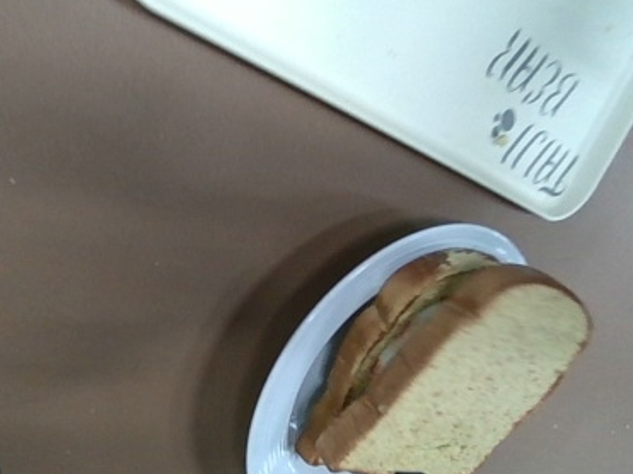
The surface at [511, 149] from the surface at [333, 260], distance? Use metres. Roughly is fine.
0.14
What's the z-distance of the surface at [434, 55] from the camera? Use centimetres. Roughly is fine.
35
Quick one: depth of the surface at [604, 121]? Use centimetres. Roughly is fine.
47
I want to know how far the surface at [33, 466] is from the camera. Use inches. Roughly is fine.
12
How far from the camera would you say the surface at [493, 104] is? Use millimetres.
395
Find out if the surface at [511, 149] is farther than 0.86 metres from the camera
no
